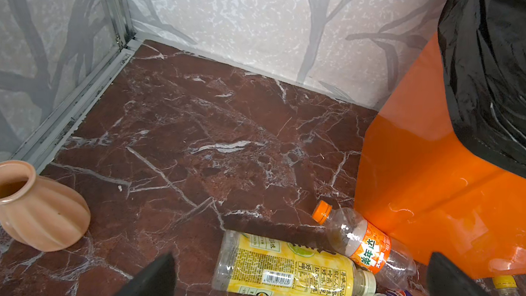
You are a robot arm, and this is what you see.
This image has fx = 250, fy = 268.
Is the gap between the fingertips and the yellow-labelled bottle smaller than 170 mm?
no

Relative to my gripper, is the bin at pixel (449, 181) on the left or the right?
right

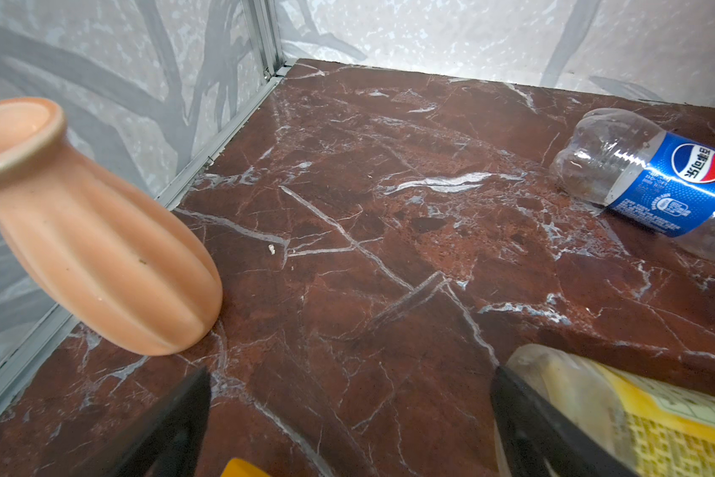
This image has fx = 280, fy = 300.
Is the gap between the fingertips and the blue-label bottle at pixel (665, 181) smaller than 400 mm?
yes

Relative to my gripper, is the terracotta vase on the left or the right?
left

